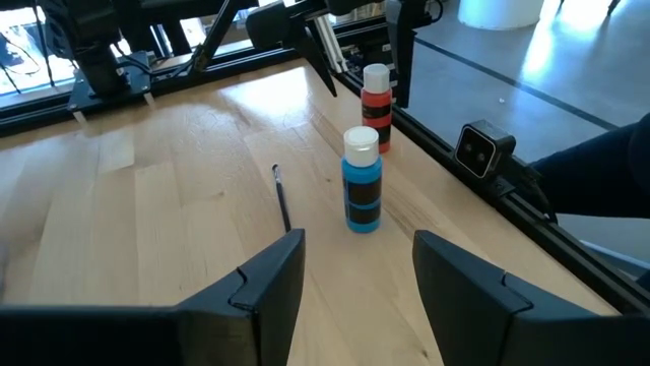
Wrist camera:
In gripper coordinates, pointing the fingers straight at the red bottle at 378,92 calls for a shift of 4.2 centimeters to the right and 3.0 centimeters up.
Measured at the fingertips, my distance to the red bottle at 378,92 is 26.9 centimeters.
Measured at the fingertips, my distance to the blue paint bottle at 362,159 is 15.2 centimeters.
